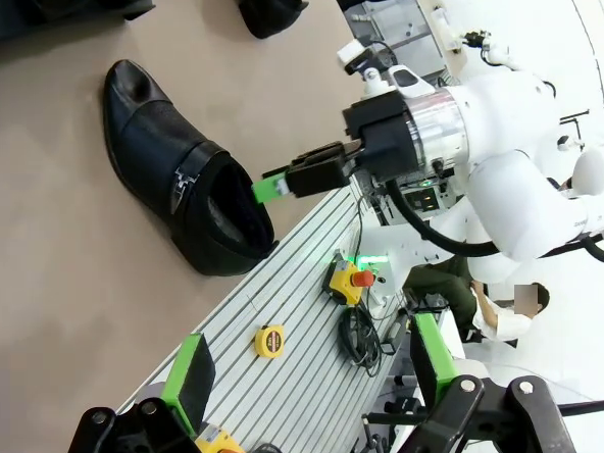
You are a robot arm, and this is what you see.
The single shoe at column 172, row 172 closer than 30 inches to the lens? yes
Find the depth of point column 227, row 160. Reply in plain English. Seen from the camera, point column 227, row 160 lies at a depth of 14.4 inches.
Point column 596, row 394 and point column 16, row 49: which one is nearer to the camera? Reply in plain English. Point column 596, row 394 and point column 16, row 49 differ in depth, and the closer of them is point column 16, row 49.
